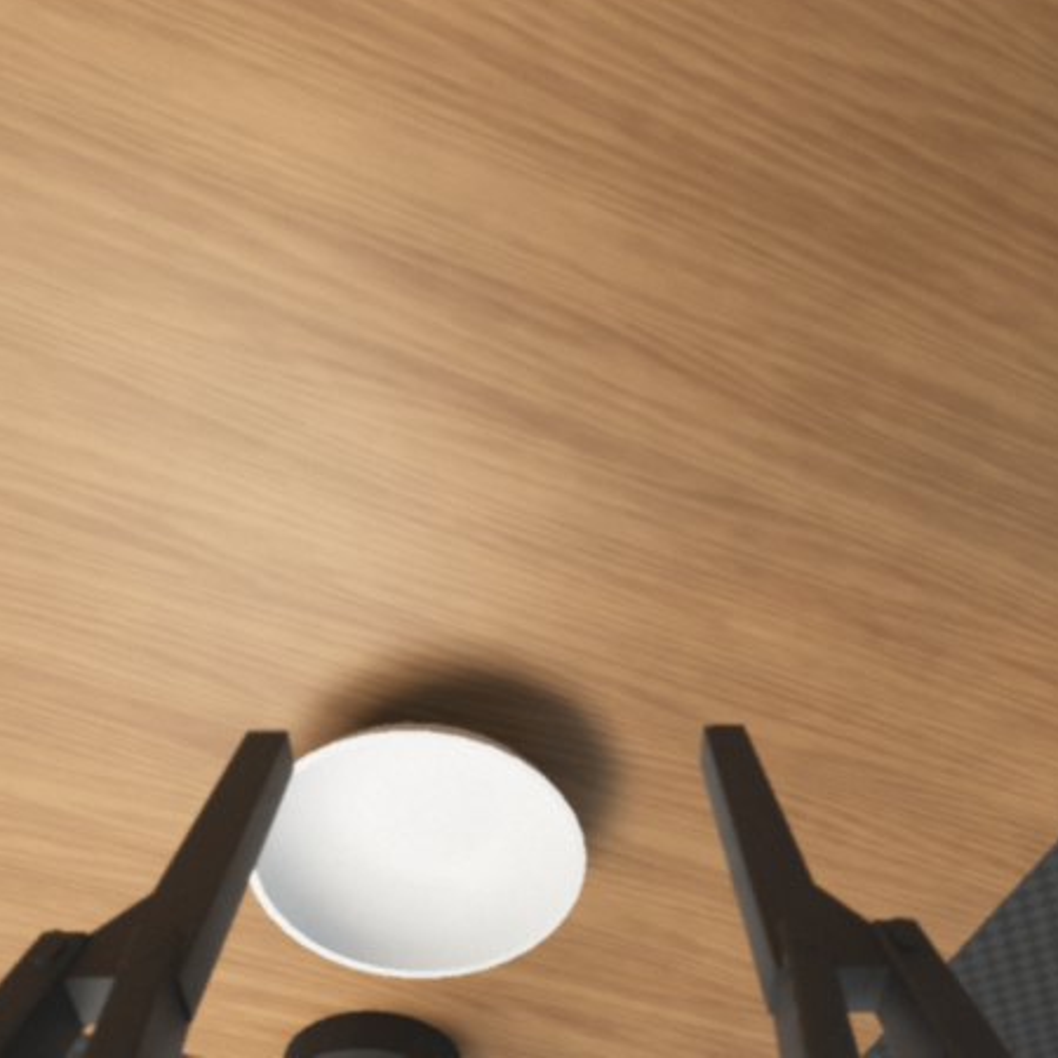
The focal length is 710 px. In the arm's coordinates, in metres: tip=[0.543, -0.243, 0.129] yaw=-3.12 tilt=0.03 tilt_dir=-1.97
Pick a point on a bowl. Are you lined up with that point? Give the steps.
Bowl: at (419, 852)
Spot straight below the gripper: (508, 541)
Error right in the image ≈ -0.040 m
Error up in the image ≈ -0.141 m
Image right, in the arm's axes = (cos(yaw), sin(yaw)) = (cos(-3.12), sin(-3.12)) = (-1.000, -0.022)
Image up, in the arm's axes = (-sin(yaw), cos(yaw)) = (0.022, -1.000)
Move = error right × image right + error up × image up = -0.040 × (-1.000, -0.022) + (-0.141) × (0.022, -1.000) = (0.037, 0.142) m
New position = tip + move = (0.543, -0.243) + (0.037, 0.142) = (0.580, -0.101) m
Length of the move = √(0.037² + 0.142²) = 0.147 m
Lined up (within 0.02 m)? 0.147 ≥ 0.02, so no
